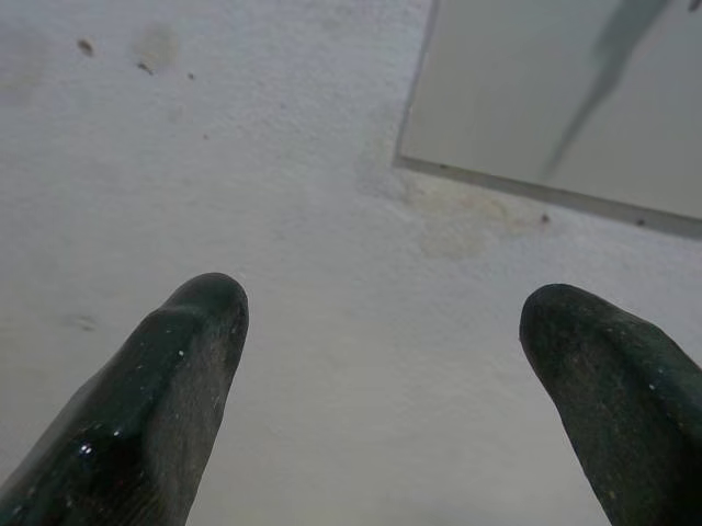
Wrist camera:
depth of the point at (x=448, y=347):
286 millimeters
the point at (x=131, y=382) z-depth:
60 millimeters
lens-to-point at (x=282, y=24) distance:
219 millimeters
the point at (x=604, y=58) z distance from camera:
211 millimeters
camera-nearest of the point at (x=574, y=273) and the point at (x=422, y=90):
the point at (x=422, y=90)
range to the point at (x=234, y=310):
91 millimeters
3D dist the point at (x=234, y=310) to the point at (x=574, y=273):
228 millimeters
